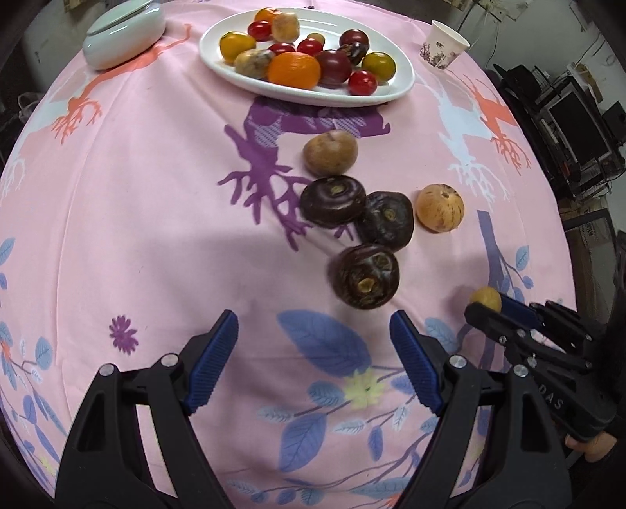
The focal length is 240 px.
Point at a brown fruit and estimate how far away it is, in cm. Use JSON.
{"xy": [330, 152], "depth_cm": 15.1}
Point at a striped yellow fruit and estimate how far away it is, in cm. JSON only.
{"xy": [439, 208], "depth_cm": 16.7}
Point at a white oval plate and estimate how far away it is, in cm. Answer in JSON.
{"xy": [403, 84], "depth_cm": 21.1}
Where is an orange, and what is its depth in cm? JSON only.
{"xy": [293, 69], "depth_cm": 16.2}
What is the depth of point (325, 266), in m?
0.165
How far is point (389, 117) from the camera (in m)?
0.220
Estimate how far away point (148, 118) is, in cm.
16.4
